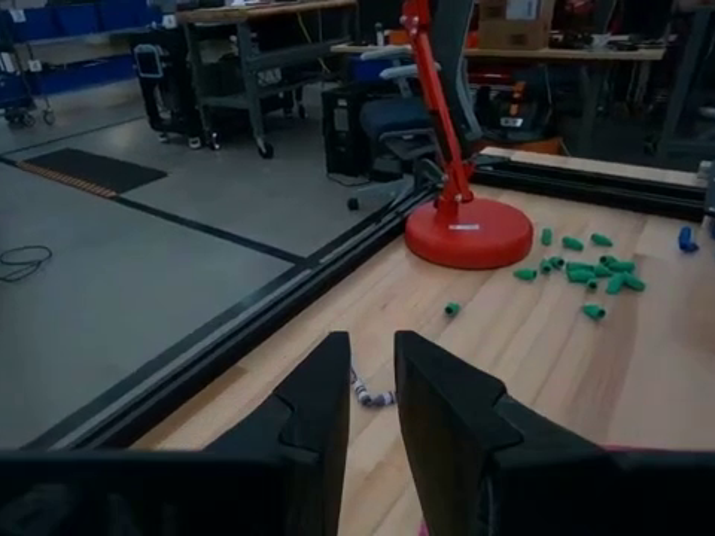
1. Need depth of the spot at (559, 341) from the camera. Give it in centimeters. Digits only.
42.7
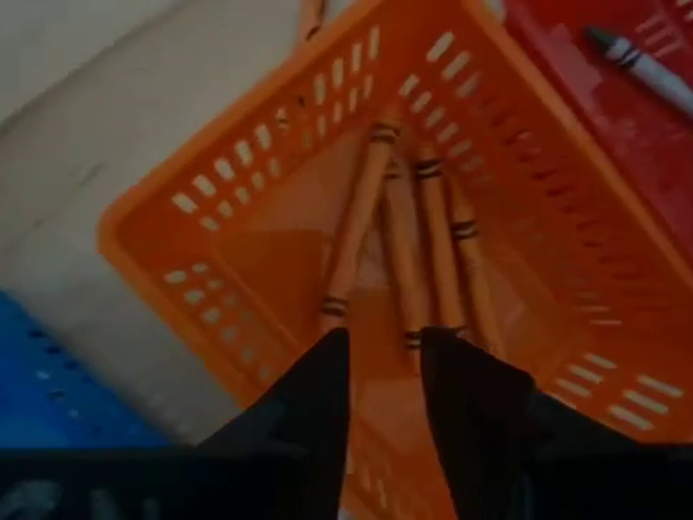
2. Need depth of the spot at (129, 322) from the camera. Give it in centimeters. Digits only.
16.9
